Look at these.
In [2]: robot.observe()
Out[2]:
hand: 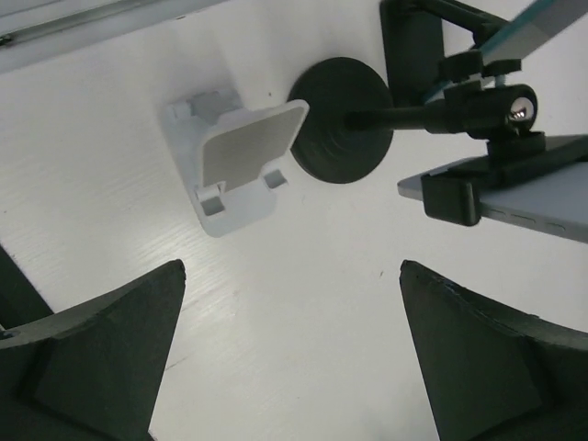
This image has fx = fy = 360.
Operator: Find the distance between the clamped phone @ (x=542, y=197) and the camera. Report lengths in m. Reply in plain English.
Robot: The depth is 0.154 metres.
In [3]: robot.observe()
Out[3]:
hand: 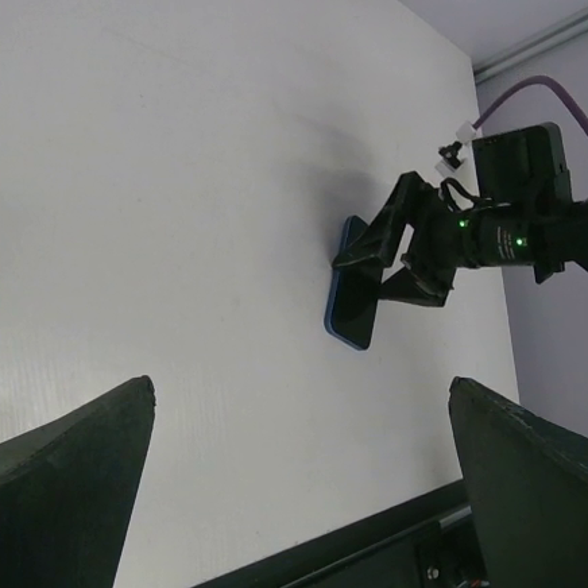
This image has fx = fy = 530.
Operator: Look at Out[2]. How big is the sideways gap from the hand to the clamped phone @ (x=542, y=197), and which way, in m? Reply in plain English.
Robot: 0.108 metres right.
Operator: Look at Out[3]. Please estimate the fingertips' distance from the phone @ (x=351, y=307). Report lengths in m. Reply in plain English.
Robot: The gap is 0.429 metres.
